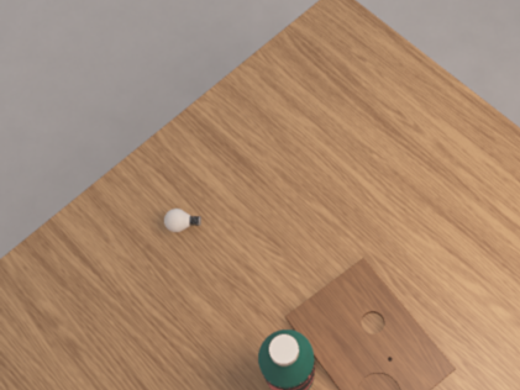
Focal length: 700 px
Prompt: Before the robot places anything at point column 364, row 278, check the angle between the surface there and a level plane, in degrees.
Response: 0 degrees

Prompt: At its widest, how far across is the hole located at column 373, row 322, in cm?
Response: 2.9 cm

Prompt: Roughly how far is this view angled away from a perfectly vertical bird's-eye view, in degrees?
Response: 24 degrees

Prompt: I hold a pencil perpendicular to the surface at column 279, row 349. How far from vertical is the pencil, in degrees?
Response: 0 degrees

